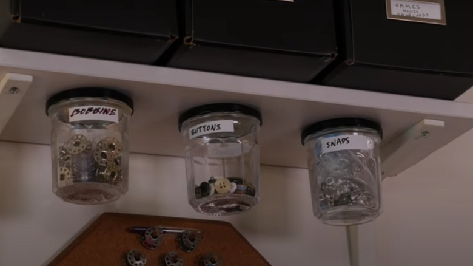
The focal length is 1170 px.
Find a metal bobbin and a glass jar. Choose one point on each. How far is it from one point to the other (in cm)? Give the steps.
Metal bobbin: at (107, 151), depth: about 99.0 cm
Glass jar: at (90, 144), depth: about 98.5 cm
Gap in the image plane: about 1.5 cm
Depth gap = 99.0 - 98.5 = 0.5 cm
Distance = sqrt(gap in the image plane^2 + depth gap^2) = sqrt(1.5^2 + 0.5^2) = 1.6 cm
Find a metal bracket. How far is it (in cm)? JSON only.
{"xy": [412, 146], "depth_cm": 113.0}
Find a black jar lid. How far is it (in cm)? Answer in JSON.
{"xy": [89, 94], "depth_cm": 99.4}
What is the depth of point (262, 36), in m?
0.994
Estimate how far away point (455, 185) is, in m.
1.297
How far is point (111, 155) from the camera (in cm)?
99.3
